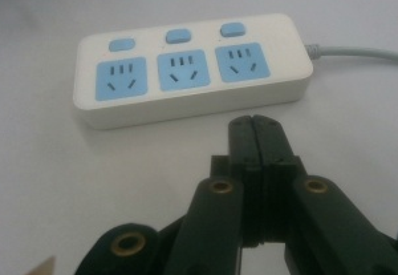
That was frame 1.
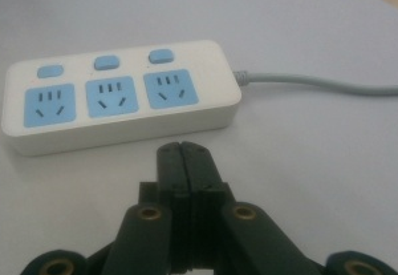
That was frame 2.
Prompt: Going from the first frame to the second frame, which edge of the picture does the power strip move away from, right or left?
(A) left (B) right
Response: (B)

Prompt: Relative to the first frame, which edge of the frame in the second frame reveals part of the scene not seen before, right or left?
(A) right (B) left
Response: (A)

